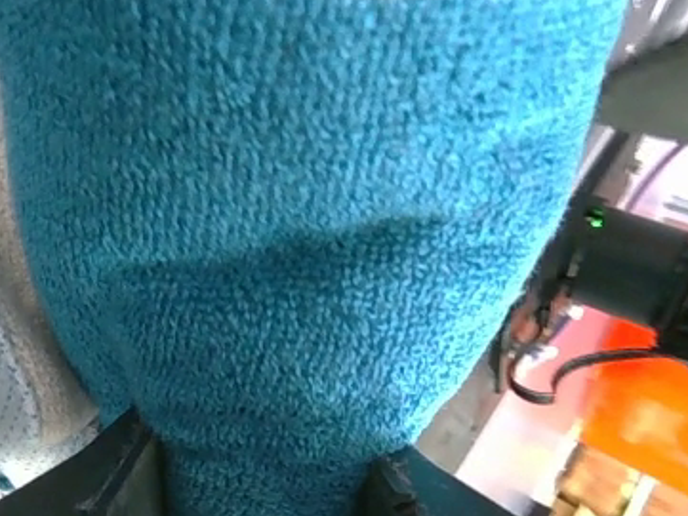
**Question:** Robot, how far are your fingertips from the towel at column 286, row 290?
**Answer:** I'd put it at 2.3 in.

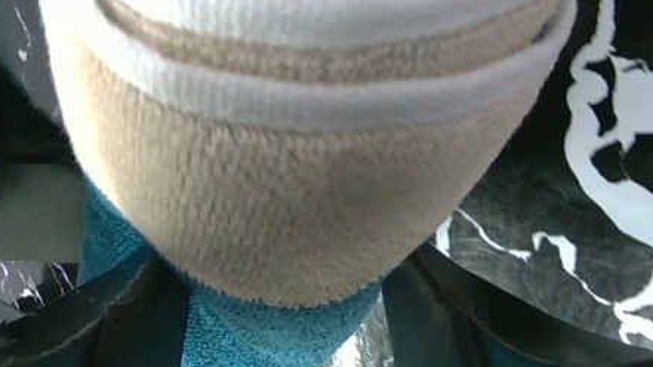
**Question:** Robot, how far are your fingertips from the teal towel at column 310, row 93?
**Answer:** I'd put it at 3.3 in.

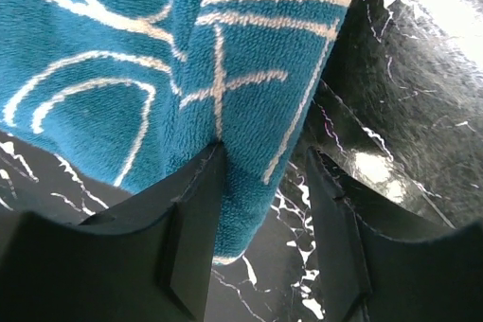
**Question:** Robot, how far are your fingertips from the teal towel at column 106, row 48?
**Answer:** I'd put it at 2.9 in.

